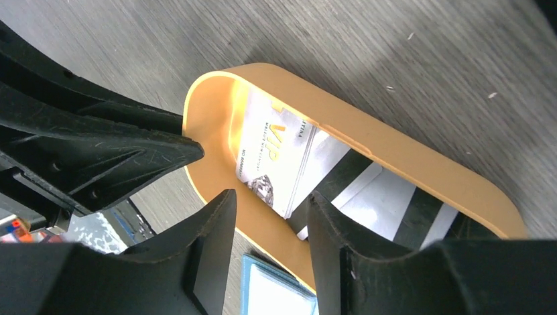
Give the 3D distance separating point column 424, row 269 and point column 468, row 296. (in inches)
approx. 0.3 inches
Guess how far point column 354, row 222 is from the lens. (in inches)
approx. 3.9 inches
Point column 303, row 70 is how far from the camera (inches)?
approx. 6.6 inches
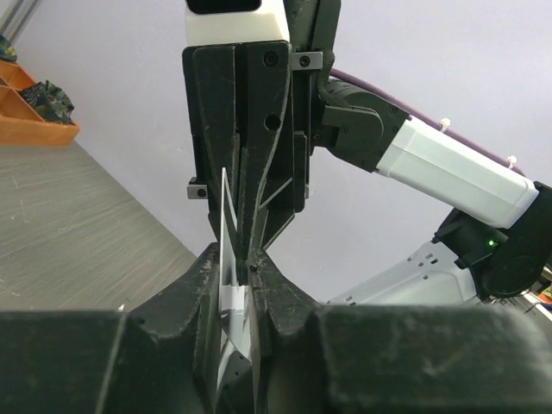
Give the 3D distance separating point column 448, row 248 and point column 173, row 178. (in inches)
approx. 19.8 inches
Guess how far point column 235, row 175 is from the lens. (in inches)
approx. 7.1 inches
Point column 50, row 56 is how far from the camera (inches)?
approx. 27.4 inches
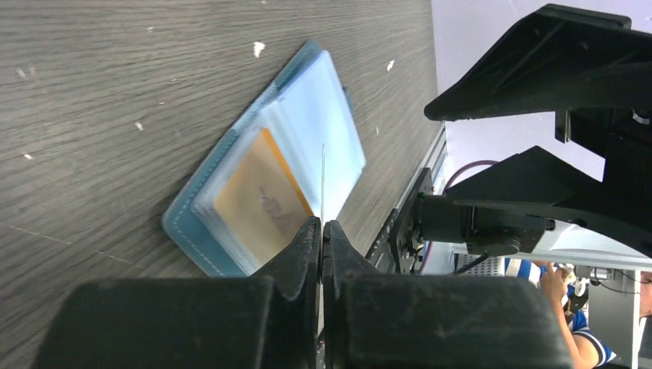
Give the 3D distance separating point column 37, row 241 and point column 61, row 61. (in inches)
approx. 2.1 inches
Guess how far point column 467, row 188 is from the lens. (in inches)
approx. 9.4 inches
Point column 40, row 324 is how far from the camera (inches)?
approx. 3.7 inches
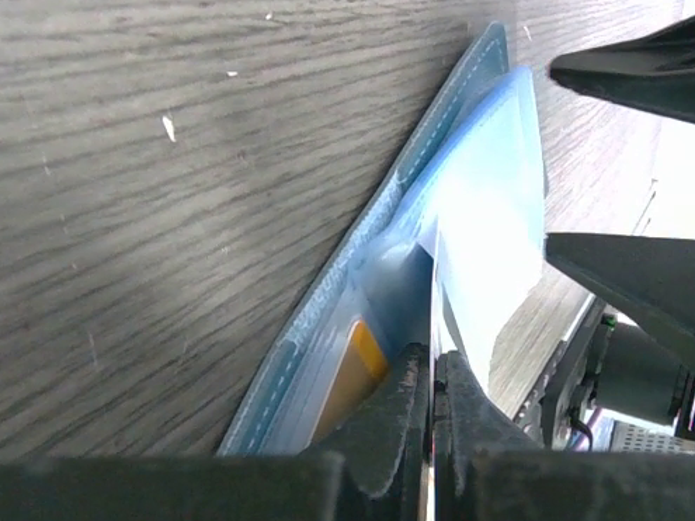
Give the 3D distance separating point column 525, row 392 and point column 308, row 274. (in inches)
approx. 8.3 inches
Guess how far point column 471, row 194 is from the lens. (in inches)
approx. 6.1 inches
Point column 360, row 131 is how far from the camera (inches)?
approx. 4.8 inches
